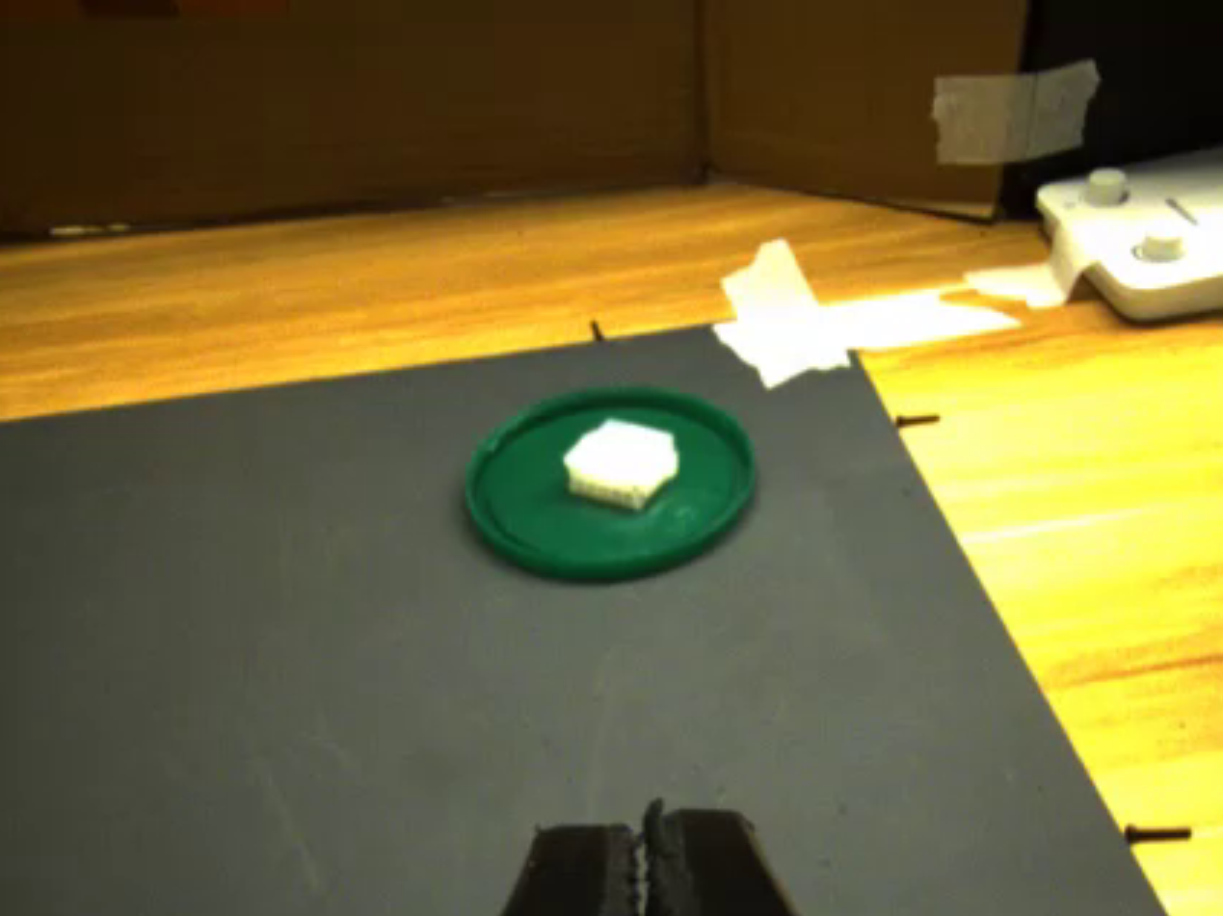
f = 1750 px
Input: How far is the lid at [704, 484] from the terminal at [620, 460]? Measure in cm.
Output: I'd say 2.1 cm.
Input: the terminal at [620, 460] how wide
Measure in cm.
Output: 2.7 cm wide.
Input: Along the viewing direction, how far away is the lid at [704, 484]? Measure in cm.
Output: It's roughly 42.1 cm from the lens.
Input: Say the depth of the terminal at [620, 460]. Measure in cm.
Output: Looks like 42.2 cm.
